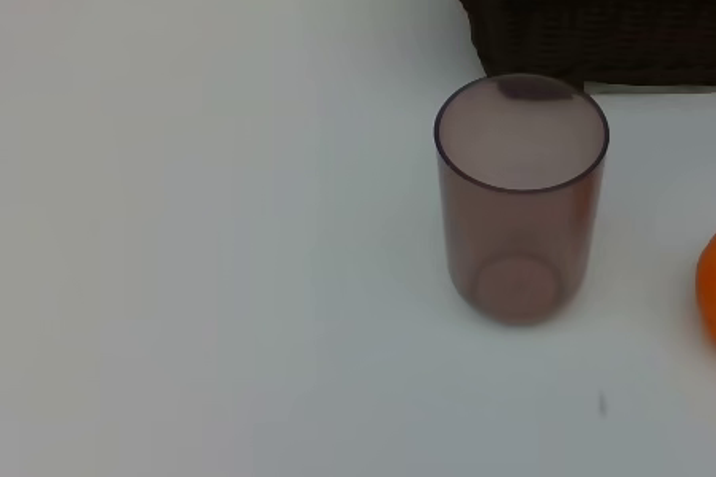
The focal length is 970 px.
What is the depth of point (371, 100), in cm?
52.8
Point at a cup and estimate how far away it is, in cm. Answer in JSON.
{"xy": [521, 199], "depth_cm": 36.8}
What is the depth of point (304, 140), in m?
0.509
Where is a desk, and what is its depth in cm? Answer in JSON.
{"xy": [239, 312], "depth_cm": 44.4}
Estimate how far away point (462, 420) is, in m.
0.415
